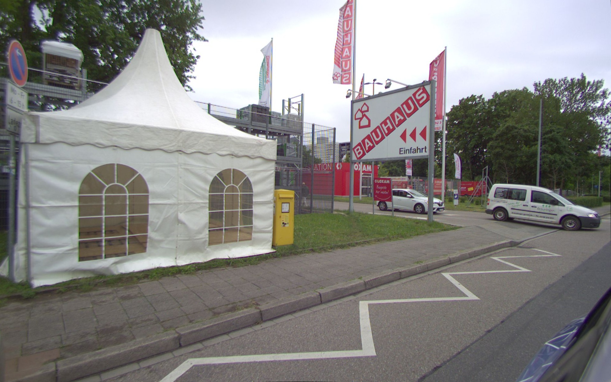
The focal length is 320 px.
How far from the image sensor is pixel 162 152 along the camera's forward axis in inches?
213

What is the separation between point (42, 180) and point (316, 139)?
11.1 metres

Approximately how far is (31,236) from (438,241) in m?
9.00

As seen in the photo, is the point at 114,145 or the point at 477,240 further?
the point at 477,240

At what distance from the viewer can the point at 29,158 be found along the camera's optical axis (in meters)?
4.30

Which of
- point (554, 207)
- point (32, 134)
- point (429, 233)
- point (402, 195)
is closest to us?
point (32, 134)

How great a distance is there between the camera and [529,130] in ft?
146

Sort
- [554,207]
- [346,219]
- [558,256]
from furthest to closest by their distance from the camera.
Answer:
[554,207] > [346,219] > [558,256]

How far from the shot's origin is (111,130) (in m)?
4.93

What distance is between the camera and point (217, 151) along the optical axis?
6020 mm

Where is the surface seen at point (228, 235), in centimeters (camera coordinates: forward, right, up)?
(753, -174, -110)

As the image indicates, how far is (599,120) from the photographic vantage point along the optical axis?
151 ft

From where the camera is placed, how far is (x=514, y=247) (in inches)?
356

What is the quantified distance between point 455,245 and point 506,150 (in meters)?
45.4

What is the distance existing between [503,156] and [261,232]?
179 ft

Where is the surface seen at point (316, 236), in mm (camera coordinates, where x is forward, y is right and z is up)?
(8517, 417, -1278)

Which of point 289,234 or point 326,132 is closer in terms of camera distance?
point 289,234

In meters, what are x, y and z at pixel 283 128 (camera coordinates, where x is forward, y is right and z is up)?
(13.76, -0.77, 2.45)

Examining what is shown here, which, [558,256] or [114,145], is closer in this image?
[114,145]

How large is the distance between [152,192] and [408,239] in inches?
278

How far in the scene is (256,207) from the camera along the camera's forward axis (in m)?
6.59

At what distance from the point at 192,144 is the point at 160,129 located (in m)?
0.57

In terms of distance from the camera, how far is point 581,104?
4476cm
